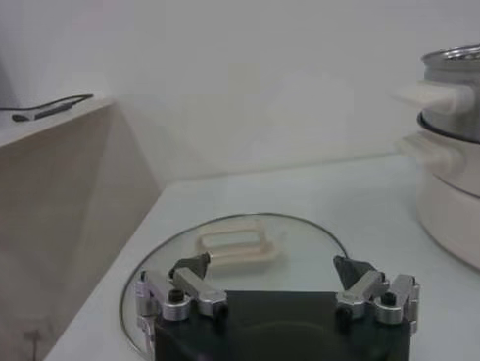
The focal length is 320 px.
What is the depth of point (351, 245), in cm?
42.3
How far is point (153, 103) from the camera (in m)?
0.67
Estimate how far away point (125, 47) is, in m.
0.63
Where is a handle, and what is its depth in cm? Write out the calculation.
Pixel: (448, 99)
Edges: (394, 93), (473, 102)
Apparent size = sqrt((473 - 394)**2 + (102 - 93)**2) = 80 px
Actual size ~ 7.7 cm
Distance from the camera = focal length * actual size / apparent size = 320 * 7.7 / 80 = 30.8 cm
